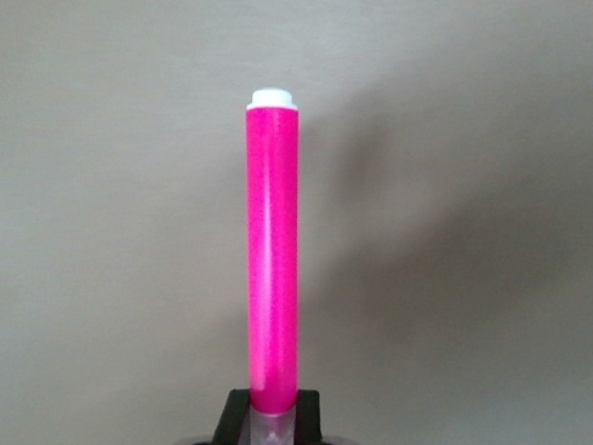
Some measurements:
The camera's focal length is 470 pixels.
The estimated depth of the surface at (131, 387) from the camera is 10in.
The distance between the camera and the surface at (33, 312) comes out to 10in.
Along the camera's viewing axis, the surface at (280, 287) is 5in out.
The surface at (177, 127) is at a depth of 9in.
The surface at (545, 181) lies at a distance from the surface at (177, 127) of about 7in.
From where the picture was taken, the surface at (149, 23) is about 8in away.
